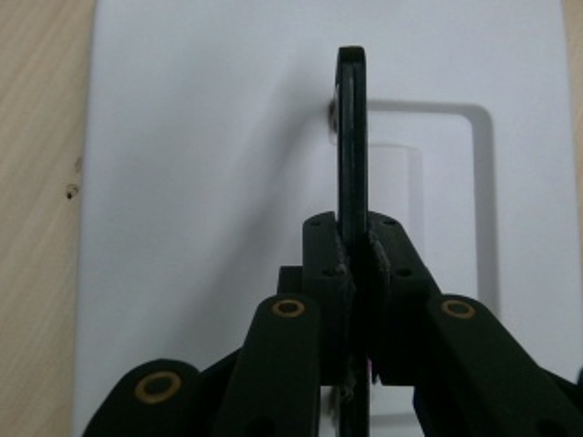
is the camera less than 300 millimetres away from the spot at (343,39)
Yes or no? yes
what is distance of the spot at (558,88) to the camera
(Unit: millimetres) Just the number. 144
farther from camera: the spot at (399,248) than the spot at (51,326)? Yes or no? no
How much extra distance from the camera does the spot at (316,88) have compared with the spot at (450,304) in millimetres? Just the number. 68
The spot at (51,326) is how far from the spot at (399,248) in millimetres? Just the number. 140
What's the camera's distance to the spot at (469,223) in millimetres? Just the number. 142
Can you measure the spot at (316,88) to the spot at (343,39) in millimetres? Just the number. 21
